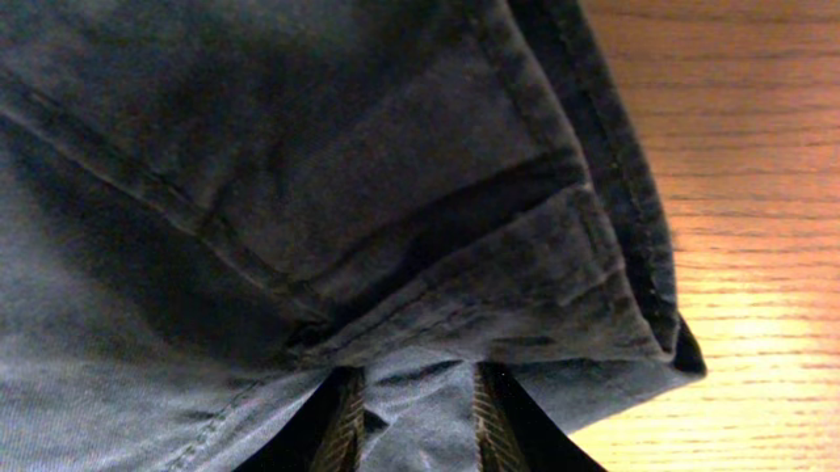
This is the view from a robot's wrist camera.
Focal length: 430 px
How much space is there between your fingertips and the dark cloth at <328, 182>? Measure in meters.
0.050 metres.
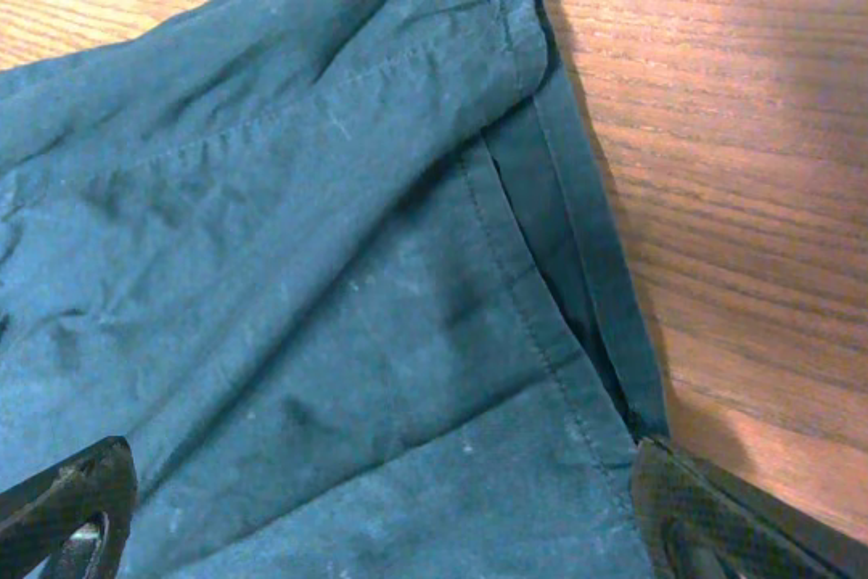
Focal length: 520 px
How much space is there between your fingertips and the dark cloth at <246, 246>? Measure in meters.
0.148 metres.
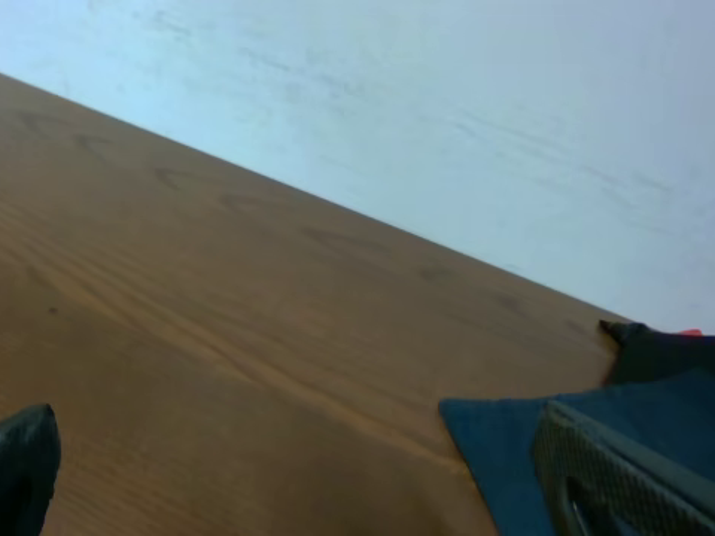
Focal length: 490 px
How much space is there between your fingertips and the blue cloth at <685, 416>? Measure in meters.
0.431 metres.
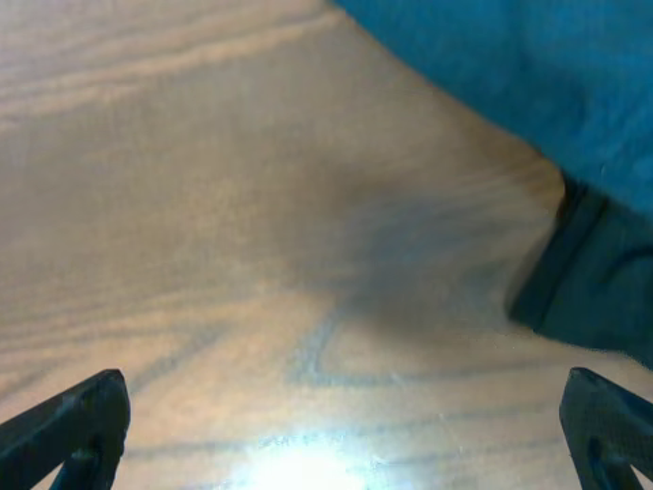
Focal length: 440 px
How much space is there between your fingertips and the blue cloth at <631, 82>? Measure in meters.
0.216 metres.
